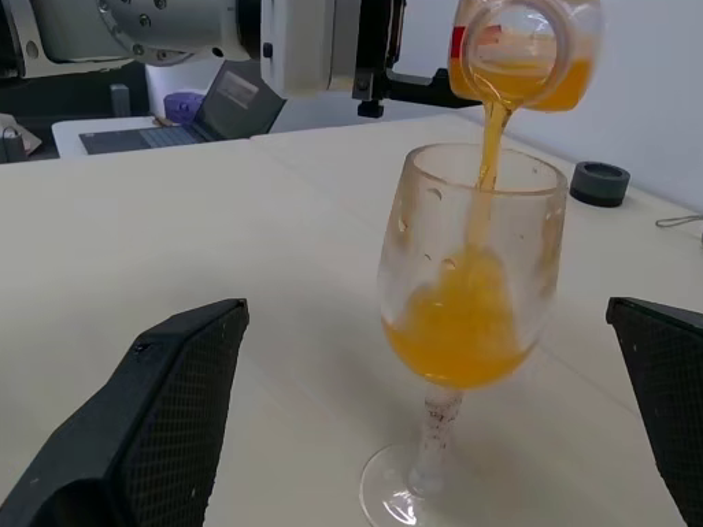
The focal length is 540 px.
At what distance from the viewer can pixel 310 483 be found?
272 millimetres

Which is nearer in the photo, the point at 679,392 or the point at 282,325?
the point at 679,392

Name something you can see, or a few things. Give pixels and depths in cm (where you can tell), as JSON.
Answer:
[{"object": "dark ring", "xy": [600, 184]}, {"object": "glass", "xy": [472, 277]}, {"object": "orange drink", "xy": [489, 153], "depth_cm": 20.4}]

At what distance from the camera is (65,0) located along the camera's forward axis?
252 millimetres

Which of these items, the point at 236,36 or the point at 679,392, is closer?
the point at 679,392

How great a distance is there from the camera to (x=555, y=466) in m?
0.290

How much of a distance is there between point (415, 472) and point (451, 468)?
0.027 meters

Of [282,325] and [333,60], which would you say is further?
[282,325]

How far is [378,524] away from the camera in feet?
0.833

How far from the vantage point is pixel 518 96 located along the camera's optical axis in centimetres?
20.1

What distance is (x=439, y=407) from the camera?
235mm

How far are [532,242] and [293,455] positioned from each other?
176 millimetres

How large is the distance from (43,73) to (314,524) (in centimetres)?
25.3

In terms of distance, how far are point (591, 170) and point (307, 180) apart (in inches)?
13.93

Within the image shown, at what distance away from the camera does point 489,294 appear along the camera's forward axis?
0.625 feet

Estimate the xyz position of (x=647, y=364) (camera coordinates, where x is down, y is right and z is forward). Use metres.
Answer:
(0.017, 0.050, 0.088)

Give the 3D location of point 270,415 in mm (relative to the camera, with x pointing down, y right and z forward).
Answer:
(87, -46, 310)

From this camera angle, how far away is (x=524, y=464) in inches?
11.42
